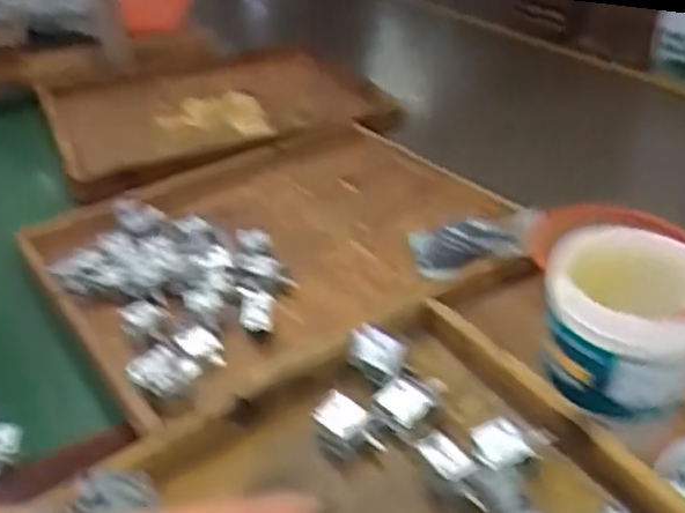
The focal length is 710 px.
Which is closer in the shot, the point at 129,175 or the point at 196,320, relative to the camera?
the point at 196,320

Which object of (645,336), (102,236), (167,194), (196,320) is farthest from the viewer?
(167,194)

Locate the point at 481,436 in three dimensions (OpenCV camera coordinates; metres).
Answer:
(0.099, 0.128, 0.499)

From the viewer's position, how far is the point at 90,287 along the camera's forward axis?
28.85 inches

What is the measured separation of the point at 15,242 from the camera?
768 millimetres

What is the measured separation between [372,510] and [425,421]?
7.5 cm

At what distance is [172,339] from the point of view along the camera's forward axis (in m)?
0.65

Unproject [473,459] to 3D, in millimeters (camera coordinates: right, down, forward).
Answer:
(91, 140, 486)

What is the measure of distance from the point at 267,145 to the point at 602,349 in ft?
1.77

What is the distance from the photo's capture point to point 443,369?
22.58 inches

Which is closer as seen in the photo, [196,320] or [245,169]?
[196,320]

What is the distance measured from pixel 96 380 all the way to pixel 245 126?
1.563 ft

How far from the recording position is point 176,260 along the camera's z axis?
727 millimetres

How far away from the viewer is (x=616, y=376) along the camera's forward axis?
0.49 metres

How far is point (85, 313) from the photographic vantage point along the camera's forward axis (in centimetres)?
69.4

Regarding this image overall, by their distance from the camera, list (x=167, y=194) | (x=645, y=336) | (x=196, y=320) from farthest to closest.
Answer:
(x=167, y=194) > (x=196, y=320) > (x=645, y=336)

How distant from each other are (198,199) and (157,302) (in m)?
0.19

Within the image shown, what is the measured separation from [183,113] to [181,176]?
17.9 centimetres

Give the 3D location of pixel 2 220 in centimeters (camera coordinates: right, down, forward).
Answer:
(-51.2, -5.5, 106.6)

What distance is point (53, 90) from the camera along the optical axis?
0.92 metres

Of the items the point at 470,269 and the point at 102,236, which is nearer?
the point at 470,269

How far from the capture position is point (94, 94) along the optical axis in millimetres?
886

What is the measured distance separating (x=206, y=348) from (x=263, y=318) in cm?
5.8
